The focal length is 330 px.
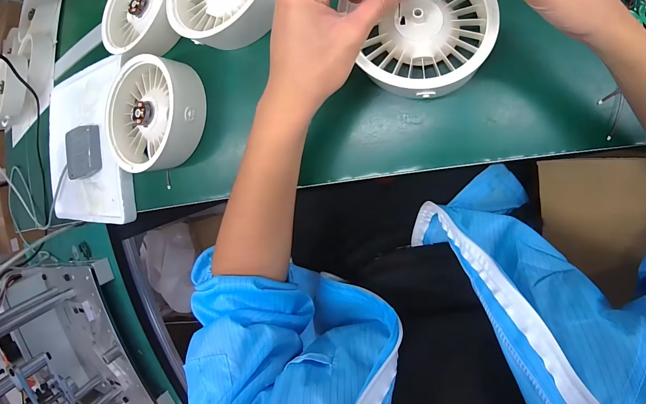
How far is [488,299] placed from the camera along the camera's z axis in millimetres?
212

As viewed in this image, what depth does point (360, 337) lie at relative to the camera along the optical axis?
0.964 feet

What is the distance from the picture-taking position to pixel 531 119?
283mm

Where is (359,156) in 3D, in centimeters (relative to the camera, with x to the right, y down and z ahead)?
(3.8, -4.7, 34.2)

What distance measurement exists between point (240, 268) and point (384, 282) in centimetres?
16.3

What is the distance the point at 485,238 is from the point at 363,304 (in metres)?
0.149

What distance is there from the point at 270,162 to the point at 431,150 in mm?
159

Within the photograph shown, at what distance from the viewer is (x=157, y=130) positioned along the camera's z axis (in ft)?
1.204

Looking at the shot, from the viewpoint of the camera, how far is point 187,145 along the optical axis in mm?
377

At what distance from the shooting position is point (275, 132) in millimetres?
254

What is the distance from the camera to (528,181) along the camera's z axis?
1.353 ft

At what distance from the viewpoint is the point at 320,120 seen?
1.167ft

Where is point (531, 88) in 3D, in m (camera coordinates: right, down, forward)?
(0.210, -0.118, 0.277)

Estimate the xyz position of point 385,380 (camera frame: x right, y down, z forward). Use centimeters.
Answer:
(4.1, 13.4, 22.0)

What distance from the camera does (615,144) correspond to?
0.252 meters

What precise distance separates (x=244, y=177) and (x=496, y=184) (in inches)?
12.95
